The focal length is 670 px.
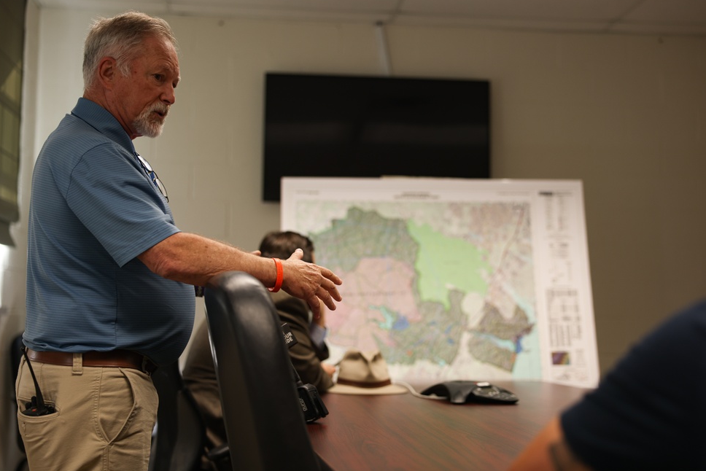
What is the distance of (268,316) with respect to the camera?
2.56ft

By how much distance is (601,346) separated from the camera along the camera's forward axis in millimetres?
3980

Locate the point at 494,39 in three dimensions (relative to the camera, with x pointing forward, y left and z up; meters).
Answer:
(4.10, -0.87, 1.21)

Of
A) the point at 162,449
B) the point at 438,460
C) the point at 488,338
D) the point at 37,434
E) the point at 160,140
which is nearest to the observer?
the point at 438,460

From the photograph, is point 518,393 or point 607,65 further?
point 607,65

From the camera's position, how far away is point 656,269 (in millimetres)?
4063

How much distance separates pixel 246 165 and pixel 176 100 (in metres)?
0.53

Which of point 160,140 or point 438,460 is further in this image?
point 160,140

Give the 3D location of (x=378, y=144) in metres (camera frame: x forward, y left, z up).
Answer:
(3.89, -0.15, 0.53)

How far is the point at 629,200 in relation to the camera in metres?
4.09

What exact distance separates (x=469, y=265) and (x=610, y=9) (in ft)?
5.89

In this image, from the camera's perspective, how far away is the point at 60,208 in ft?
4.61

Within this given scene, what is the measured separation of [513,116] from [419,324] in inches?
62.7

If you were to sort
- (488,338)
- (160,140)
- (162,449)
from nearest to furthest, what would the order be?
1. (162,449)
2. (488,338)
3. (160,140)

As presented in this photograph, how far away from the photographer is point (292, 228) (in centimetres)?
331

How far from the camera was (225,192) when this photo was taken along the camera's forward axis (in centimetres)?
381

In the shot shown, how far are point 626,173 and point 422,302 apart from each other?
5.74ft

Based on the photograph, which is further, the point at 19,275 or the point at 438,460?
the point at 19,275

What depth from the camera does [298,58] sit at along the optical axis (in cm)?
393

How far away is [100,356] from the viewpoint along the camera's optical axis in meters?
1.39

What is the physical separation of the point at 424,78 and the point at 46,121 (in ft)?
7.09

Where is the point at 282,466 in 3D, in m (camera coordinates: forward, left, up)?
(0.75, 0.08, -0.26)

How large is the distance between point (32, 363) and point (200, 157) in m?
2.51
